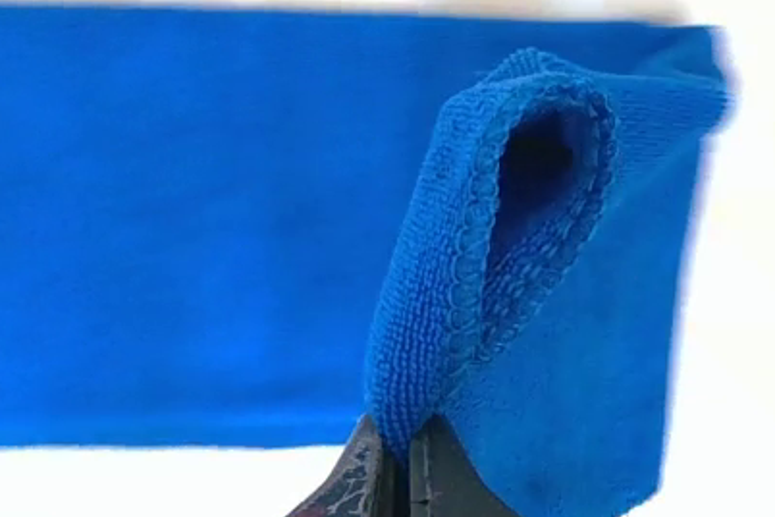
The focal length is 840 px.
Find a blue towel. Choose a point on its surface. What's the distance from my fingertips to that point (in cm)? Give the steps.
Where the fingertips would meet: at (412, 427), depth ≈ 14.9 cm
Blue towel: at (4, 224), depth ≈ 27.4 cm
Ahead = object depth - fingertip depth = 27.4 - 14.9 = 12.5 cm
Right of the fingertips ≈ -13.8 cm
Down from the fingertips ≈ -4.9 cm
Straight-line distance = sqrt(ahead^2 + right^2 + down^2) = sqrt(12.5^2 + (-13.8)^2 + (-4.9)^2) = 19.3 cm
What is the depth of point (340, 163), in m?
0.280
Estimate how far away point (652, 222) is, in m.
0.282
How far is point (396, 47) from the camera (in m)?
0.271
